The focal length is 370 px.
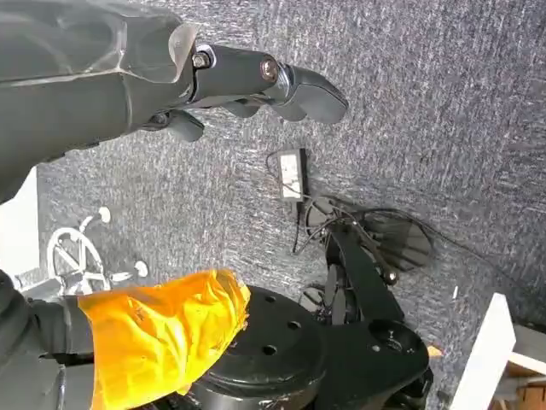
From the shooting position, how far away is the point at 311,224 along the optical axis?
2.446 feet

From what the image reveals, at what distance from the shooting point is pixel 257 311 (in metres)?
0.250

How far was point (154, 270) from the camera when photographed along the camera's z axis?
99.1cm

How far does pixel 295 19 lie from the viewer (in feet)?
2.263

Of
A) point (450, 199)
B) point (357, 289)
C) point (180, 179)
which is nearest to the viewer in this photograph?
point (357, 289)

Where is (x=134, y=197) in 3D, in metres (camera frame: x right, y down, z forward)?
(-0.377, -0.020, 0.971)

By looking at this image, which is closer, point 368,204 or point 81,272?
point 368,204

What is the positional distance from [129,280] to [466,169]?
2.917 ft

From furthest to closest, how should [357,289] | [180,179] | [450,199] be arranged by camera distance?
1. [180,179]
2. [450,199]
3. [357,289]

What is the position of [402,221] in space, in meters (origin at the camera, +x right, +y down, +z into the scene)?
(0.230, 0.030, 0.672)

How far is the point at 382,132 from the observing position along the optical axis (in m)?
0.662

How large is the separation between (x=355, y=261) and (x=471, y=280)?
274mm

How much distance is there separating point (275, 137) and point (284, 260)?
0.264m

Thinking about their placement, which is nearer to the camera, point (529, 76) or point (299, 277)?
point (529, 76)

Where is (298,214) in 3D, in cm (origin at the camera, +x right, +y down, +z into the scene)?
(5.0, 2.1, 76.3)

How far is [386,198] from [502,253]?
0.202 metres

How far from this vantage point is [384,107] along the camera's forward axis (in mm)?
651

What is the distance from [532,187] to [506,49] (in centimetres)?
21.0

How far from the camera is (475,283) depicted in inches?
25.27

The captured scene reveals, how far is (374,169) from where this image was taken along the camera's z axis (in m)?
0.680

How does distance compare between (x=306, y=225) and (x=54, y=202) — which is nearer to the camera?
(x=306, y=225)

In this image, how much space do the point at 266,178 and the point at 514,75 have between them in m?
0.451

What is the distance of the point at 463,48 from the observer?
584mm
